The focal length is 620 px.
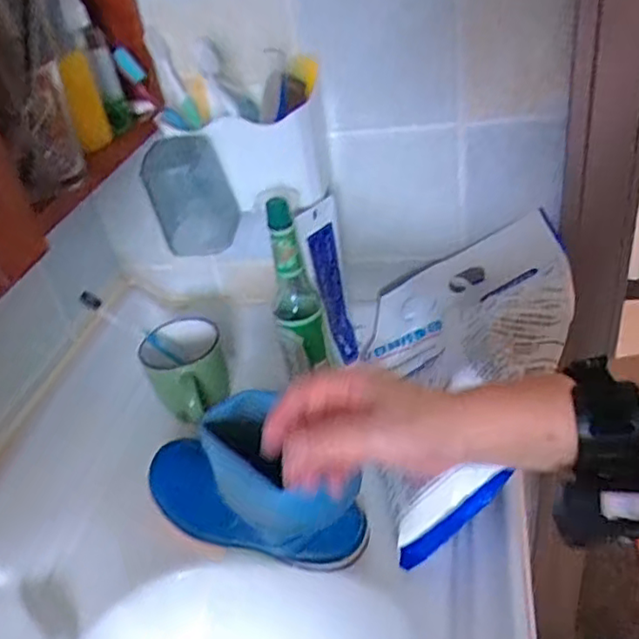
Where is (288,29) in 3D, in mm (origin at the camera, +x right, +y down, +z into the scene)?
(-29, -269, 580)

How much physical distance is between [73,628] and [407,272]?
48.0 centimetres

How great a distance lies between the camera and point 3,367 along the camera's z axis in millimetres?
606

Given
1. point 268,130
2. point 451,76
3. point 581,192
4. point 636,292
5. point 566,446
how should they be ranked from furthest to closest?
point 636,292 → point 581,192 → point 451,76 → point 268,130 → point 566,446

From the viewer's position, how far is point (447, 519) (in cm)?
49.8

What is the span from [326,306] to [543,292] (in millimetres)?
210

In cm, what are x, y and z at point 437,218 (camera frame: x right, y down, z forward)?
(12.8, -11.0, 67.5)

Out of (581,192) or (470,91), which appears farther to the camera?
(581,192)

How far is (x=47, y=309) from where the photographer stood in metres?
0.650

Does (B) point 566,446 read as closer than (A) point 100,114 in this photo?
Yes

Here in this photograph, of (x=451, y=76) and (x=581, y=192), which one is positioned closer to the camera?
(x=451, y=76)

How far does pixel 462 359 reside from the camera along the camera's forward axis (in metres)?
0.552

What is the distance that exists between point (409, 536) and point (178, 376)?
0.274 metres

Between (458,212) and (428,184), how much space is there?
4.7cm

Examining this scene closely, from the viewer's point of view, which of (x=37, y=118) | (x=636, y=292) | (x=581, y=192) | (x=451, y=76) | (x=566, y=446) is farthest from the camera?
(x=636, y=292)

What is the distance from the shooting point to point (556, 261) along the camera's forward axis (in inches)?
24.55

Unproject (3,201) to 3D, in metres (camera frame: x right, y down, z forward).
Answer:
(-0.202, -0.075, 0.400)

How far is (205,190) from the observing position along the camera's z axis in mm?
582

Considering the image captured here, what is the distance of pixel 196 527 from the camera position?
0.551 metres

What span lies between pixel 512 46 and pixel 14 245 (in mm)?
401

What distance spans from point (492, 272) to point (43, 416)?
19.60 inches

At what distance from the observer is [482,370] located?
531 mm

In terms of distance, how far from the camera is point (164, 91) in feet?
2.035
